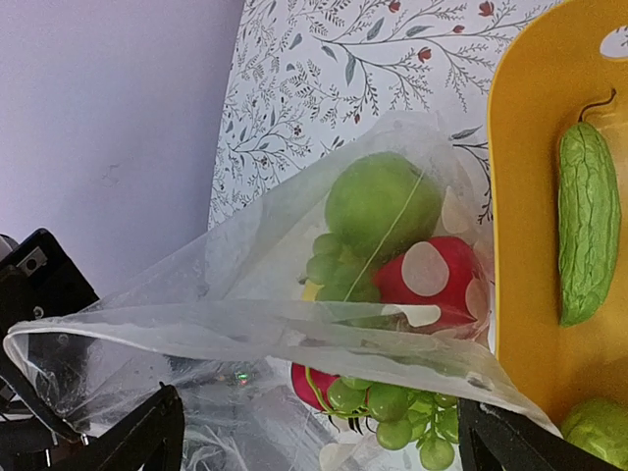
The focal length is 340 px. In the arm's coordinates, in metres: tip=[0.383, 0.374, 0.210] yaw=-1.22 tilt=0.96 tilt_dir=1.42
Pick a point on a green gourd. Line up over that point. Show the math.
Green gourd: at (590, 211)
Spot straight below the gripper: (524, 291)
Gap right in the image ≈ 0.055 m
Gap up in the image ≈ 0.059 m
Image right, in the arm's axes = (cos(yaw), sin(yaw)) = (cos(-1.22), sin(-1.22)) = (0.344, -0.939)
Image up, in the arm's axes = (-sin(yaw), cos(yaw)) = (0.939, 0.344)
Move = gap right × image right + gap up × image up = 0.055 × (0.344, -0.939) + 0.059 × (0.939, 0.344) = (0.074, -0.031) m
New position = tip + move = (0.383, 0.374) + (0.074, -0.031) = (0.457, 0.343) m
Length of the move = √(0.074² + (-0.031)²) = 0.080 m
Lined up to begin with (within 0.02 m)? 0.080 ≥ 0.02, so no
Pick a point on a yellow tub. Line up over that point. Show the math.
Yellow tub: at (552, 73)
Spot straight below the gripper: (524, 291)
Gap right in the image ≈ 0.048 m
Gap up in the image ≈ 0.127 m
Image right, in the arm's axes = (cos(yaw), sin(yaw)) = (cos(-1.22), sin(-1.22)) = (0.344, -0.939)
Image up, in the arm's axes = (-sin(yaw), cos(yaw)) = (0.939, 0.344)
Move = gap right × image right + gap up × image up = 0.048 × (0.344, -0.939) + 0.127 × (0.939, 0.344) = (0.136, -0.001) m
New position = tip + move = (0.383, 0.374) + (0.136, -0.001) = (0.519, 0.373) m
Length of the move = √(0.136² + (-0.001)²) = 0.136 m
Lined up to begin with (within 0.02 m)? 0.136 ≥ 0.02, so no
